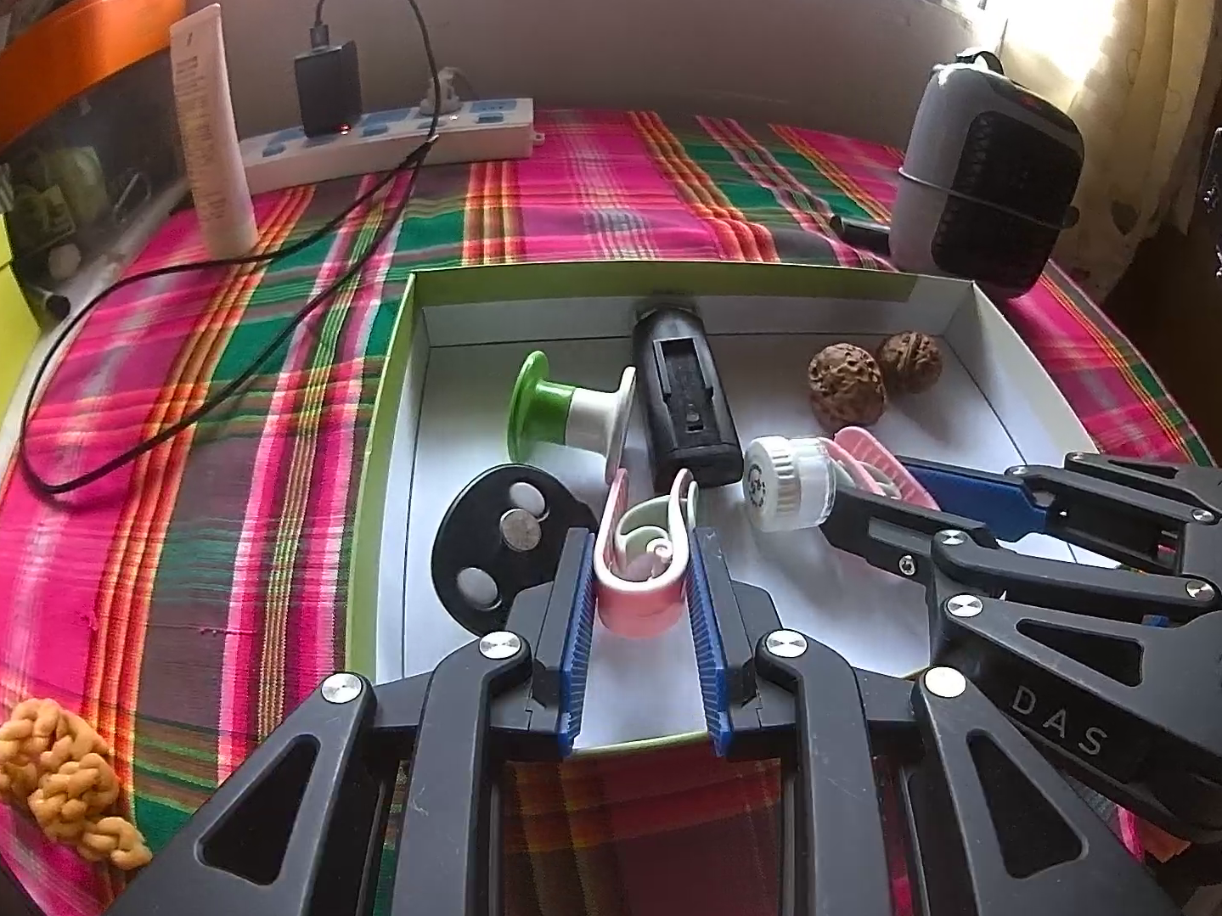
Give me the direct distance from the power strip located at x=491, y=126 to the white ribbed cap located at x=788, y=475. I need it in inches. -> 11.6
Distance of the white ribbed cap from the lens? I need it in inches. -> 5.2
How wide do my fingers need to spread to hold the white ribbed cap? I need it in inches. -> 1.0
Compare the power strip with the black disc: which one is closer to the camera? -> black disc
